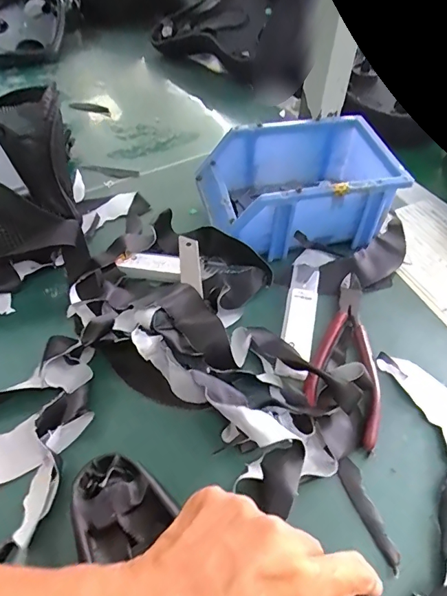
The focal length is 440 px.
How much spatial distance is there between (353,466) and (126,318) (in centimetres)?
20.7

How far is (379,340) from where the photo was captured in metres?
0.361

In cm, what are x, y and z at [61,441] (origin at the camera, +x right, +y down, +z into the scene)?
(-11.2, 10.0, 30.2)

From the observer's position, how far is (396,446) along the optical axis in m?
0.310

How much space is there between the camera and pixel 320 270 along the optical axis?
406 millimetres

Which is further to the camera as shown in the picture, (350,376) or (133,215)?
(133,215)

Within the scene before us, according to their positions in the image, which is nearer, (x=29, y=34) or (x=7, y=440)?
(x=7, y=440)

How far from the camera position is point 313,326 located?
36.5 centimetres

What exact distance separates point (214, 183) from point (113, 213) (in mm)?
114

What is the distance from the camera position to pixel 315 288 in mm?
385

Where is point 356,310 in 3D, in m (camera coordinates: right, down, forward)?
(0.116, 0.010, 0.378)

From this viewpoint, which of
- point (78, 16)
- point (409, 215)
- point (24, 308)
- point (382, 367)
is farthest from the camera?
point (78, 16)

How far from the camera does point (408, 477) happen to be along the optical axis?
296 millimetres

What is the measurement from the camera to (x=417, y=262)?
42.6cm

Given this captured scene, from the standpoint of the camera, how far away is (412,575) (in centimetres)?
25.7

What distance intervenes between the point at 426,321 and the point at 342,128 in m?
0.220

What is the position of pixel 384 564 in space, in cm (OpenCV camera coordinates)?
(9.7, 16.0, 26.2)

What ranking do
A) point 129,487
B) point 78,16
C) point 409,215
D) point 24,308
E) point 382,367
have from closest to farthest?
point 129,487 → point 382,367 → point 24,308 → point 409,215 → point 78,16

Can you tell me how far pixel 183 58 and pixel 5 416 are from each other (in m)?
0.684

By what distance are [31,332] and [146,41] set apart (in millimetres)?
721

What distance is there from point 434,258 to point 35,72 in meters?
0.685

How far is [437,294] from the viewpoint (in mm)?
404

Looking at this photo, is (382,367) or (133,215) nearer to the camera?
(382,367)
